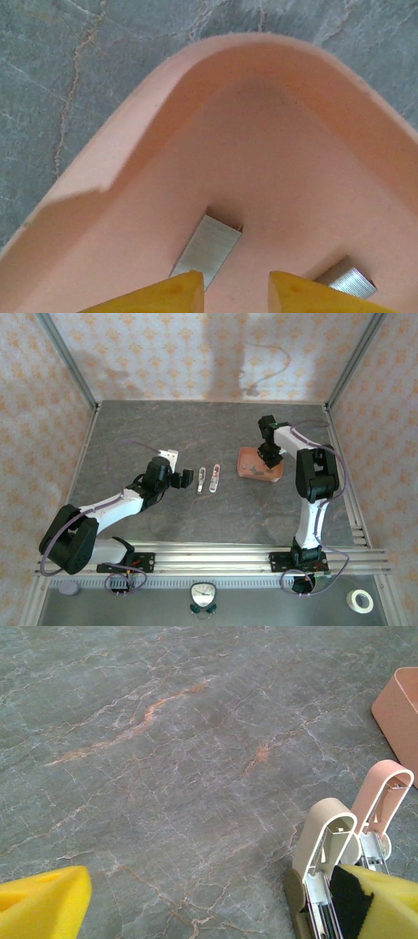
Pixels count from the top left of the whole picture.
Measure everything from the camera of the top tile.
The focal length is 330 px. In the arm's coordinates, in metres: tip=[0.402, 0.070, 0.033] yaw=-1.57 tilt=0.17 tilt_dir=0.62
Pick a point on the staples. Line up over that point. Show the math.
Staples: pixel (207, 250)
Where the gripper would land: (241, 260)
Offset right in the picture ≈ -0.010 m
Offset up in the picture ≈ 0.006 m
Picture right, in the arm's axes = (cos(yaw), sin(yaw)) = (cos(-1.57), sin(-1.57)) = (0.001, -1.000)
Picture up, in the arm's axes = (-sin(yaw), cos(yaw)) = (1.000, 0.001)
Move = offset right × picture right + offset up × picture up = -0.010 × (0.001, -1.000) + 0.006 × (1.000, 0.001) = (0.006, 0.010) m
Target = tip + move = (0.402, 0.070) + (0.006, 0.010) = (0.408, 0.080) m
Length of the move = √(0.006² + 0.010²) = 0.012 m
Lined up to begin with (within 0.02 m)? 0.012 < 0.02, so yes
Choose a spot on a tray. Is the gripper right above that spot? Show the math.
Tray: pixel (132, 158)
Where the gripper would land: (241, 260)
Offset right in the picture ≈ -0.032 m
Offset up in the picture ≈ 0.034 m
Picture right, in the arm's axes = (cos(yaw), sin(yaw)) = (cos(-1.57), sin(-1.57)) = (0.001, -1.000)
Picture up, in the arm's axes = (-sin(yaw), cos(yaw)) = (1.000, 0.001)
Move = offset right × picture right + offset up × picture up = -0.032 × (0.001, -1.000) + 0.034 × (1.000, 0.001) = (0.034, 0.032) m
Target = tip + move = (0.402, 0.070) + (0.034, 0.032) = (0.436, 0.102) m
Length of the move = √(0.034² + 0.032²) = 0.047 m
Lined up (within 0.02 m)? 0.047 ≥ 0.02, so no
